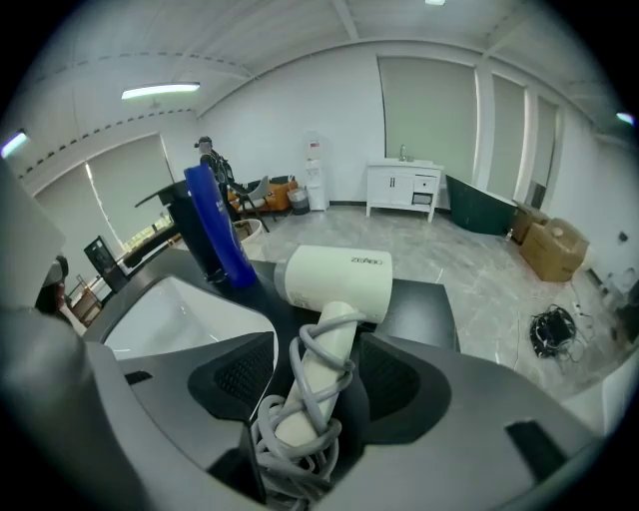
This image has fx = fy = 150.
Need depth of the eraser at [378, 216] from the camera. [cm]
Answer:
Not in frame.
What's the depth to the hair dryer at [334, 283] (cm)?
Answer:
14 cm.
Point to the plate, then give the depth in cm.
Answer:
Not visible.
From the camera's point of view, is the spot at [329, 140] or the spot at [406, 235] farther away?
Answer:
The spot at [329, 140].
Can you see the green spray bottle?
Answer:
No.
